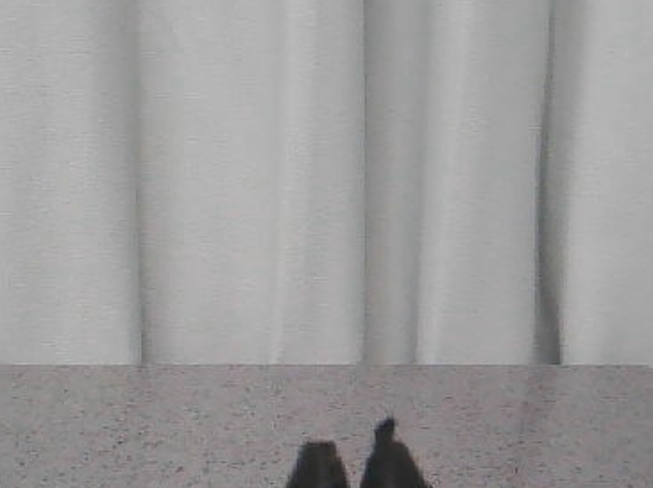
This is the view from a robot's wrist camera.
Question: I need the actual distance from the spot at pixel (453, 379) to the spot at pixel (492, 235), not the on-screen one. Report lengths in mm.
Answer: 109 mm

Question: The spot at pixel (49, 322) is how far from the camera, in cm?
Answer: 60.2 cm

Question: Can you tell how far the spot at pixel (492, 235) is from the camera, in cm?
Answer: 63.6 cm

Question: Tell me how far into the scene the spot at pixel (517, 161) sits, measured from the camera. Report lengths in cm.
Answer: 63.6 cm

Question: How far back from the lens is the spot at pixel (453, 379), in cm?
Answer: 61.3 cm

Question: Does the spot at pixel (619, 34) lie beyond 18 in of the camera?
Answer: yes

